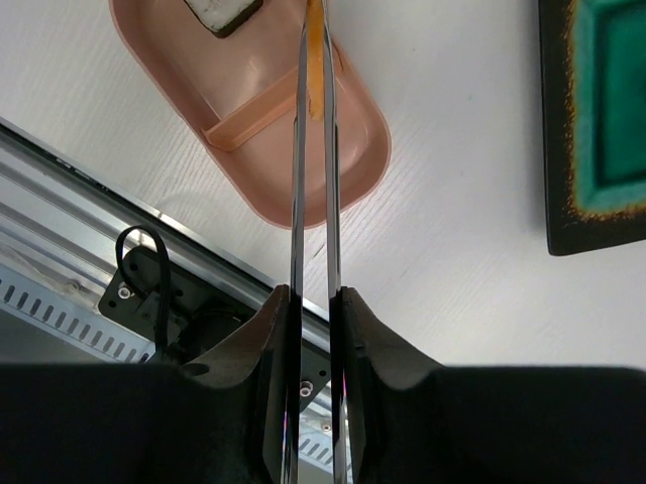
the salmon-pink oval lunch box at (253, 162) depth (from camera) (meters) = 0.283
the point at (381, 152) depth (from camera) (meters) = 0.263
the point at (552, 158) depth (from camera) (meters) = 0.271
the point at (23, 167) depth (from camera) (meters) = 0.284
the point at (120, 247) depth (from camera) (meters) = 0.304
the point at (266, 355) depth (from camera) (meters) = 0.083
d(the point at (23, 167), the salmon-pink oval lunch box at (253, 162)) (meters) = 0.169
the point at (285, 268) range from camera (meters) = 0.320
